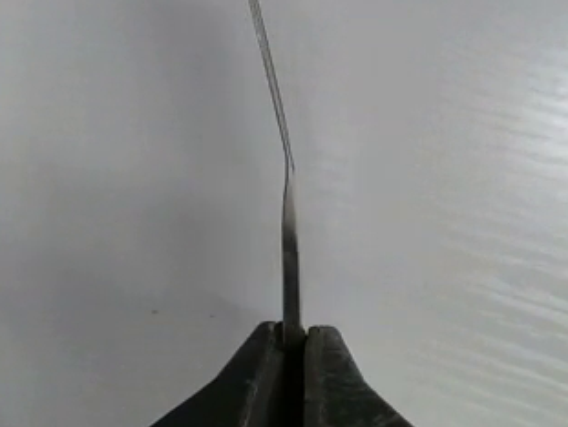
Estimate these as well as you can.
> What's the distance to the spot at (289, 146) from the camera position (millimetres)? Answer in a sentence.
The camera is 193 mm from the spot at (289, 146).
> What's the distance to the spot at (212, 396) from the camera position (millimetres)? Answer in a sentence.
The camera is 101 mm from the spot at (212, 396).
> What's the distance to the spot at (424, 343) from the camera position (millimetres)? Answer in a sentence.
The camera is 186 mm from the spot at (424, 343).
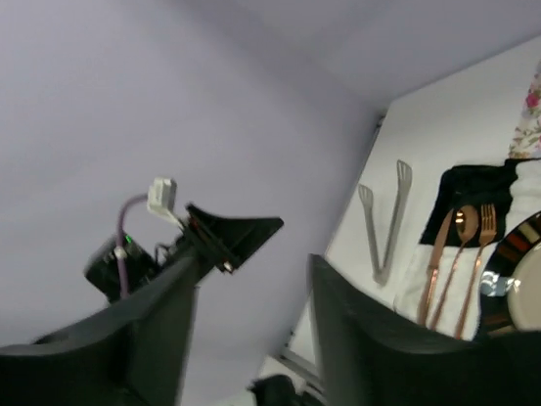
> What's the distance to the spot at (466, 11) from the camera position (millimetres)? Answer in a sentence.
The camera is 722 mm from the spot at (466, 11).
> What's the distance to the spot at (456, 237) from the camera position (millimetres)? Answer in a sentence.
The camera is 607 mm from the spot at (456, 237).
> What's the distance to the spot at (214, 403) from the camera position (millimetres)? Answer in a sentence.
The camera is 857 mm from the spot at (214, 403).
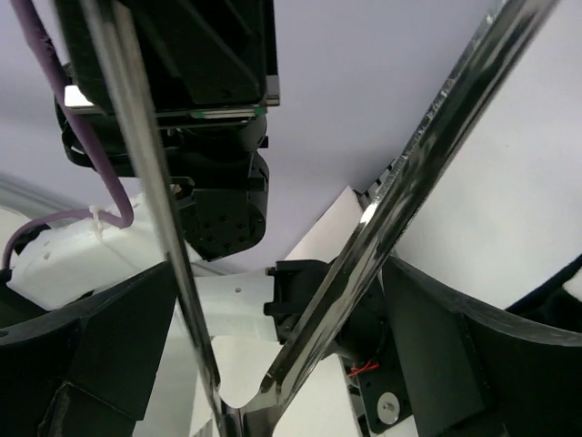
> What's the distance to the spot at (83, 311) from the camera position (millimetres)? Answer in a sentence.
The camera is 91 mm from the spot at (83, 311).
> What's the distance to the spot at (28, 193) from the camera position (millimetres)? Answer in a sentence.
The camera is 622 mm from the spot at (28, 193).
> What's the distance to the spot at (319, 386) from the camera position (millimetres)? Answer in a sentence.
The camera is 490 mm from the spot at (319, 386).
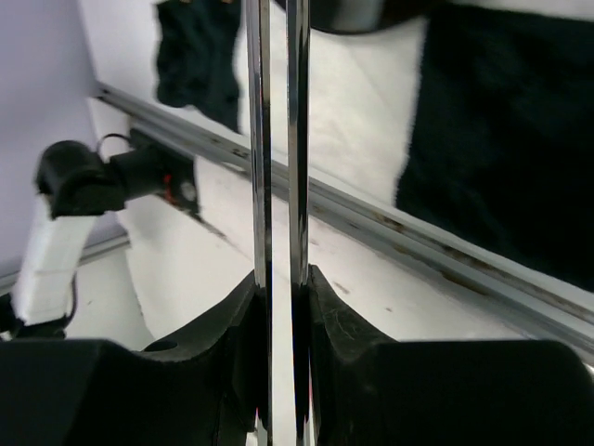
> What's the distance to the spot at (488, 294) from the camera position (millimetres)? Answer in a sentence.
The camera is 208 mm from the spot at (488, 294).
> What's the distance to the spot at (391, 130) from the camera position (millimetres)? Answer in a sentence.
The camera is 210 mm from the spot at (391, 130).
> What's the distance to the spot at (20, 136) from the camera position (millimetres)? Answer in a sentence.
The camera is 621 mm from the spot at (20, 136).
